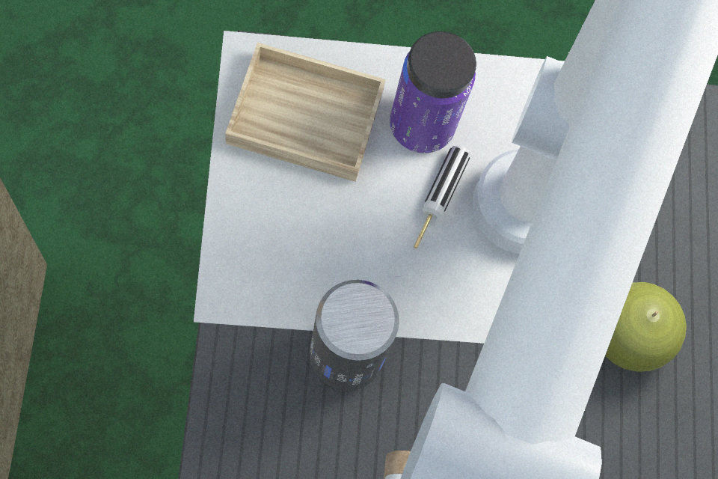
**What is the depth value of the jar at pixel (432, 91)? Measure in meters. Digits only.**
0.978

**The can at pixel (352, 334): less than 0.49 m from camera? Write 1 for yes and 0 for no.**
0

**At what distance from the camera does the screwdriver at pixel (444, 185) appear? Measure in meters. Digits only.**
1.065

**The tray at pixel (305, 111) is how far from the camera? Measure in meters. Digits only.**
1.096

**Compare the depth of the point at (209, 136) and the point at (502, 286). Which is farther?**
point at (209, 136)

